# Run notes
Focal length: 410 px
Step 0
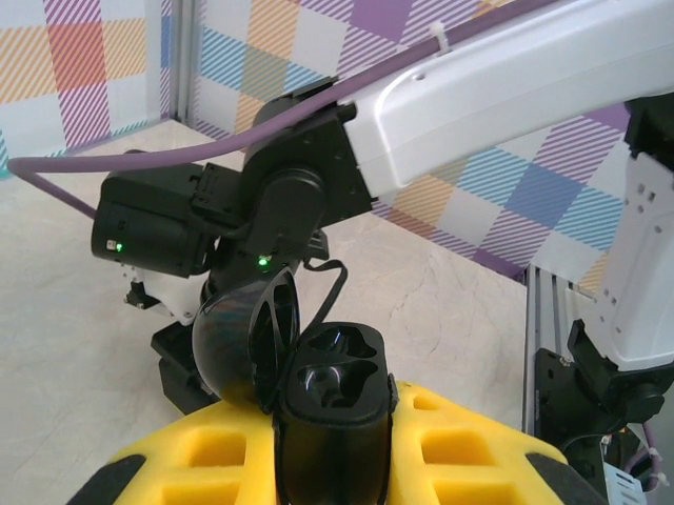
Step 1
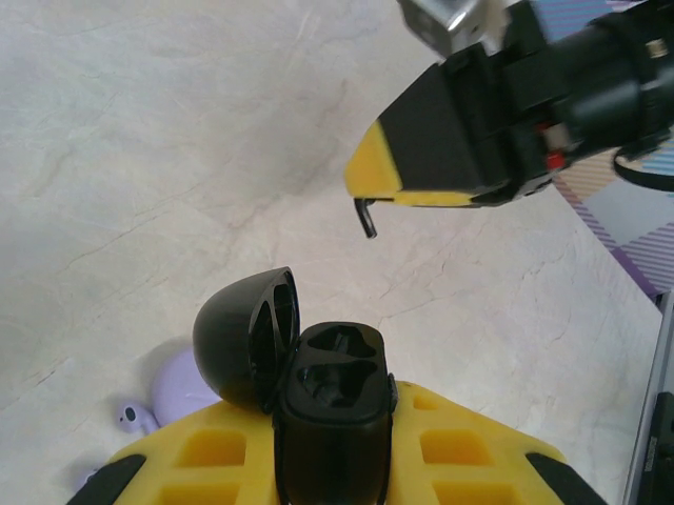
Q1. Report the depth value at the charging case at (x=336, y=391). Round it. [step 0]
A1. The z-distance from the camera to the charging case at (x=336, y=391) is 8cm.

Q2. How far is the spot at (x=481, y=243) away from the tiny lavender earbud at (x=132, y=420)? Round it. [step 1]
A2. The distance of the spot at (x=481, y=243) from the tiny lavender earbud at (x=132, y=420) is about 35cm.

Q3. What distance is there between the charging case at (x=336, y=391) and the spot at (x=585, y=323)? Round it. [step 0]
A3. The spot at (x=585, y=323) lies at a distance from the charging case at (x=336, y=391) of about 40cm.

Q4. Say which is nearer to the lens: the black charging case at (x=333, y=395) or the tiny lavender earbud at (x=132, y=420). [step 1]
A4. Of the two, the black charging case at (x=333, y=395) and the tiny lavender earbud at (x=132, y=420), the one nearest the camera is the black charging case.

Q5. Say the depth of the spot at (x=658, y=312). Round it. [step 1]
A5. From the lens, the spot at (x=658, y=312) is about 54cm away.

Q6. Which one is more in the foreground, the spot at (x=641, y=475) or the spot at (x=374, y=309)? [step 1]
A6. Measured from the camera, the closer of the spot at (x=641, y=475) and the spot at (x=374, y=309) is the spot at (x=374, y=309).

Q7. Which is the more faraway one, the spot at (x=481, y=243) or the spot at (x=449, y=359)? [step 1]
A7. Looking at the spot at (x=481, y=243) and the spot at (x=449, y=359), the one further back is the spot at (x=481, y=243).

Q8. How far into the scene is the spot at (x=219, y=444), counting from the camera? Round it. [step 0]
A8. Looking through the camera, the spot at (x=219, y=444) is about 7cm away.

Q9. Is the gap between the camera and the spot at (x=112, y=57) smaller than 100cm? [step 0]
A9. Yes.

